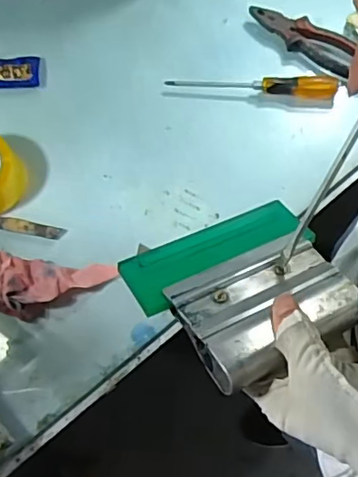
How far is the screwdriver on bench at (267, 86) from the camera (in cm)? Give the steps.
Opposite edges: (165, 85), (340, 85)
True size: about 24.8 cm
Apparent size = 340 - 165 = 175 px
Focal length: about 540 px
Distance from the camera = focal length * true size / apparent size = 540 * 24.8 / 175 = 76.5 cm
